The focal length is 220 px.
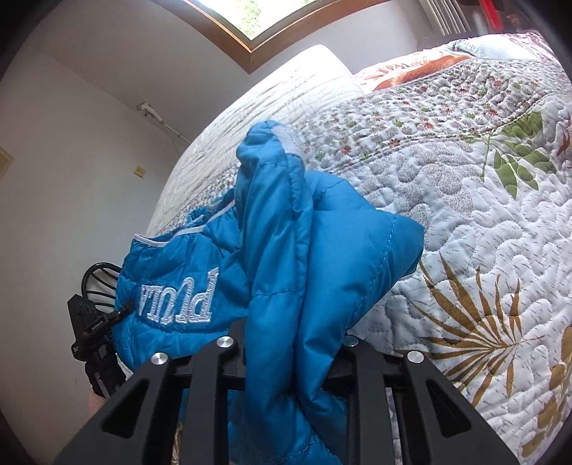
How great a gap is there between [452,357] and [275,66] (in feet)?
5.921

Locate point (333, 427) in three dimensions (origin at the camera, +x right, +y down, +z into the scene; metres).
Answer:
(0.019, 0.075, 0.065)

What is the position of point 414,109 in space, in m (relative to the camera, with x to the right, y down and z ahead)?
(0.158, -0.165, 0.197)

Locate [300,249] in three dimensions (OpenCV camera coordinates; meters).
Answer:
(0.006, 0.002, 0.085)

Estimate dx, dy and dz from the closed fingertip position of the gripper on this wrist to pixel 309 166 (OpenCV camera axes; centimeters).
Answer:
(2.8, -12.9, 12.1)

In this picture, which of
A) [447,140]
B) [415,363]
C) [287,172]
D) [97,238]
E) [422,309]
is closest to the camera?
[415,363]

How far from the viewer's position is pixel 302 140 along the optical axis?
0.286 m

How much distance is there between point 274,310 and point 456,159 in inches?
7.75

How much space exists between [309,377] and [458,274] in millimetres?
111

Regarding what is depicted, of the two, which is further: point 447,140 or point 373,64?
point 373,64

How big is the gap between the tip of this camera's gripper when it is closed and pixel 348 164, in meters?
0.162

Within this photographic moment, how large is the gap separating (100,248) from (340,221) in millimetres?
1579

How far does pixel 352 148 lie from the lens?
0.713ft

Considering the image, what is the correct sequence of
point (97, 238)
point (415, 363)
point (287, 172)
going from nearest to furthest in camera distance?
point (415, 363) < point (287, 172) < point (97, 238)

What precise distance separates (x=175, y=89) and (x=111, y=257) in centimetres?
137.2

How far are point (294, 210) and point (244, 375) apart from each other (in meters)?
0.068

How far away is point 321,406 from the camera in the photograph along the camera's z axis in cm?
6.5

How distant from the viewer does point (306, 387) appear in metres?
0.067

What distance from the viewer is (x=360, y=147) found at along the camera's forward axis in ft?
0.695

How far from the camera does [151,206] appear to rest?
4.830 ft

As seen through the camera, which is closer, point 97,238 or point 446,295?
point 446,295

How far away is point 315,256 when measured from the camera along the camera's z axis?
0.281ft

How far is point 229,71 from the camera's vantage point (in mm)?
1251

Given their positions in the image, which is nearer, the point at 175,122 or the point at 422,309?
the point at 422,309

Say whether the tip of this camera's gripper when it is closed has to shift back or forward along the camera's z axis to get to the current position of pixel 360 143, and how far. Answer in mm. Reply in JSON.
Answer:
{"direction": "forward", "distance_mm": 84}

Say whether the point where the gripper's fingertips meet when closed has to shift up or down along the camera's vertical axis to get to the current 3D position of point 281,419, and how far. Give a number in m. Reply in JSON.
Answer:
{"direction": "down", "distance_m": 0.033}

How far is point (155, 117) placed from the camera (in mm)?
1353
